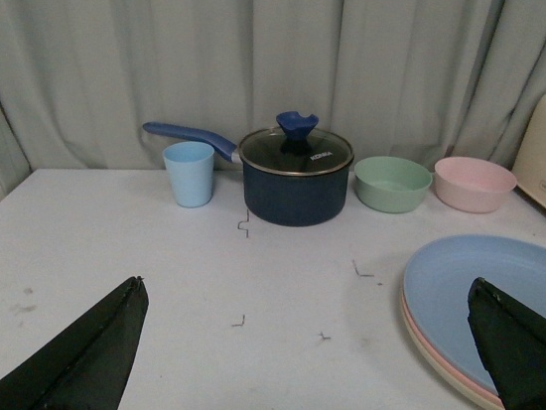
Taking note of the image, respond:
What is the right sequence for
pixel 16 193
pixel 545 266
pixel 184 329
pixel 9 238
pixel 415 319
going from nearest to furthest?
pixel 415 319 < pixel 184 329 < pixel 545 266 < pixel 9 238 < pixel 16 193

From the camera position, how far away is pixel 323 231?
0.565 metres

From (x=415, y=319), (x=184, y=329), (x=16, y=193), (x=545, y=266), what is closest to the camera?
(x=415, y=319)

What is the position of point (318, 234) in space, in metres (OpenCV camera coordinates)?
(0.063, 0.042, 0.561)

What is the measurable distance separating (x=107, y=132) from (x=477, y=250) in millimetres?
574

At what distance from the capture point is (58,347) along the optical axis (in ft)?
0.238

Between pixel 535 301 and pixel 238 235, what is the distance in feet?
1.179

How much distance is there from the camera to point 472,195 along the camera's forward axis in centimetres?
59.4

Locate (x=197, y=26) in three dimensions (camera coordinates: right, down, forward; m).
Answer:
(-0.108, -0.255, 0.555)

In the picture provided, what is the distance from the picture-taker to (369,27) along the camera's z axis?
55.7cm

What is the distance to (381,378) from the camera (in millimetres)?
368

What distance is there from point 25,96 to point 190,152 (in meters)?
0.275

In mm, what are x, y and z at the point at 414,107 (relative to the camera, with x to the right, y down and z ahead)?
(230, -158, 646)

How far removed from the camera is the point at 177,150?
61.3cm

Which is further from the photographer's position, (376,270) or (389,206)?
(389,206)

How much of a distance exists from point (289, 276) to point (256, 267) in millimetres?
43

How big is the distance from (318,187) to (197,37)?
278 mm

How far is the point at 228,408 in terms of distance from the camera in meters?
0.342

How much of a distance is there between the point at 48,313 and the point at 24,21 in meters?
0.411

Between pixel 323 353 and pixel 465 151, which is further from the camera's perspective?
pixel 465 151

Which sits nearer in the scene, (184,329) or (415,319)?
(415,319)

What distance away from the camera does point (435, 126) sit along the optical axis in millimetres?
662

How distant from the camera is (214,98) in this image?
62.0 cm
